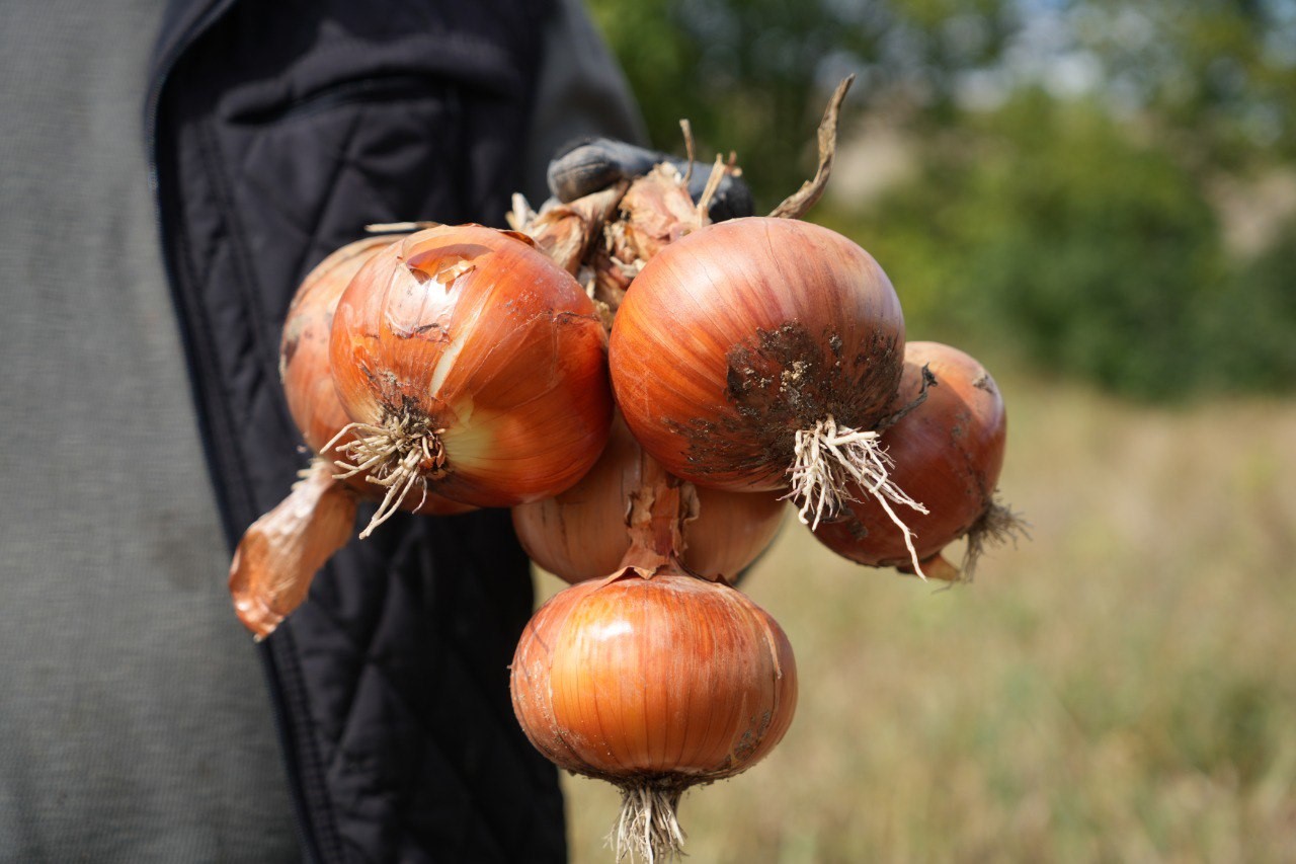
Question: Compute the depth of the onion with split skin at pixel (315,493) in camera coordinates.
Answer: About 473 mm.

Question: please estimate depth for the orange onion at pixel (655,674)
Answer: About 412 mm.

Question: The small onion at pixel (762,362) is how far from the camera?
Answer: About 411 mm.

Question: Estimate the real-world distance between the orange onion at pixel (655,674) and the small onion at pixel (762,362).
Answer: About 89 mm.

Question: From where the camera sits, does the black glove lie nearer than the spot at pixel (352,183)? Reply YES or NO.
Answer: YES.

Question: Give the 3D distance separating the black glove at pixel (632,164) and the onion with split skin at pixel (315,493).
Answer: About 143 mm.

